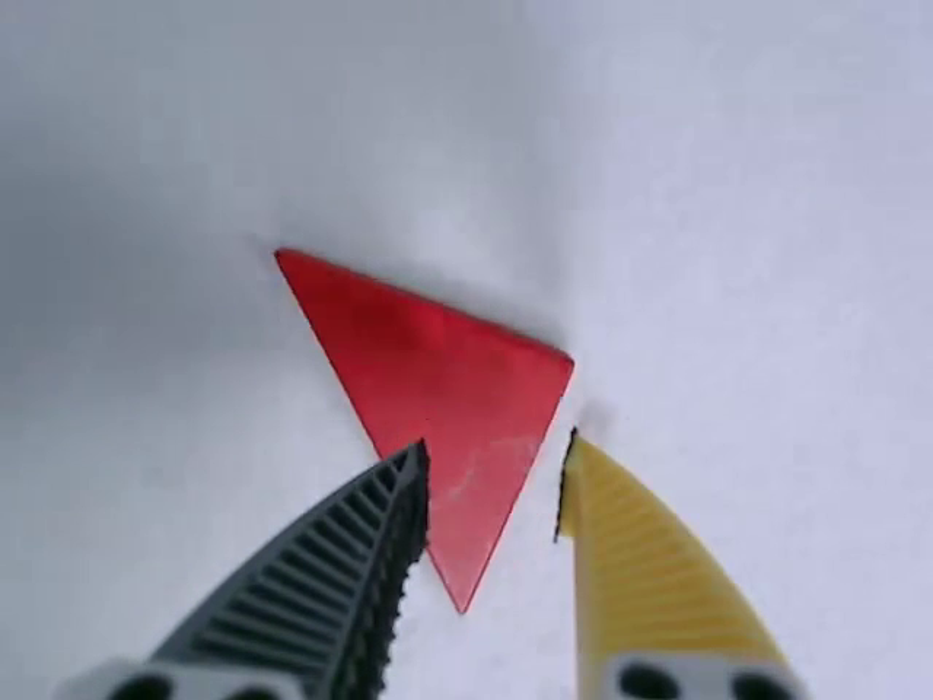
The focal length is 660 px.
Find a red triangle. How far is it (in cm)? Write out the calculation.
Pixel: (432, 372)
Edges: (367, 432), (539, 343)
Size in the image = √((539 − 367)² + (432 − 343)²) = 194 px
Physical size ≈ 4.7 cm
Distance = focal length × physical size ÷ size in the image = 660 × 4.7 ÷ 194 = 16.0 cm
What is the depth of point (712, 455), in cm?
16.6
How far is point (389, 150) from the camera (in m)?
0.14
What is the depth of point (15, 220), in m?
0.14
